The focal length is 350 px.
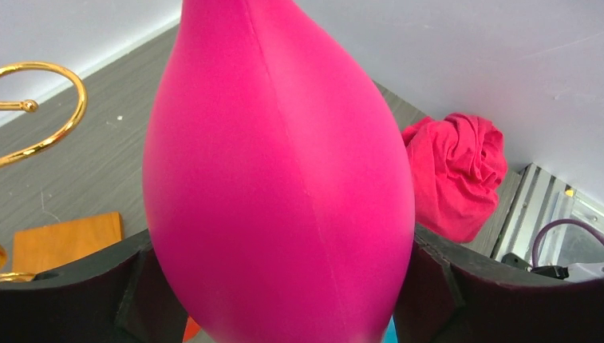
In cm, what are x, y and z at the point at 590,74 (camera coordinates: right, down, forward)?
(42.7, -14.3, 51.3)

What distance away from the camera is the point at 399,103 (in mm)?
682

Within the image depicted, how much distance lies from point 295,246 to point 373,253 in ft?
0.06

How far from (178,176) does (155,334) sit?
0.05 m

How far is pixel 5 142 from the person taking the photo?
1.606ft

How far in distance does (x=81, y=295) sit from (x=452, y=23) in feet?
2.13

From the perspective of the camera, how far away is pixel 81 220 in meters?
0.44

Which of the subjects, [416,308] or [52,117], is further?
[52,117]

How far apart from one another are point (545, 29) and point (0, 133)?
0.82m

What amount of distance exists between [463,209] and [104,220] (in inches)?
20.45

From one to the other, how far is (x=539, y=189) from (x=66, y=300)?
74.6 cm

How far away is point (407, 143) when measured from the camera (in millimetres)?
595

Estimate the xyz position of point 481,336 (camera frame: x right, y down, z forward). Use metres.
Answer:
(0.035, 0.032, 0.067)

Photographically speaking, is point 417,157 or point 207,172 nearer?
point 207,172

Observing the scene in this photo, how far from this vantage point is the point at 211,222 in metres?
0.07

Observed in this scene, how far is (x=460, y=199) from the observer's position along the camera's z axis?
544 mm

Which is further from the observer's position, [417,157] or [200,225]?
[417,157]

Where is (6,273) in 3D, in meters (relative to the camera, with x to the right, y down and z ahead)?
(-0.345, 0.118, 0.391)

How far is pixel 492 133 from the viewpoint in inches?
23.80

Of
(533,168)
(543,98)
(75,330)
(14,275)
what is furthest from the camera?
(533,168)

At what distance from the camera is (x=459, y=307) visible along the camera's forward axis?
0.07 m

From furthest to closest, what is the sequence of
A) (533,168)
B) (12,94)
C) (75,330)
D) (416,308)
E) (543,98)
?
(533,168) > (543,98) > (12,94) > (416,308) > (75,330)

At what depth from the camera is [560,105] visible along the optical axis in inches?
22.24
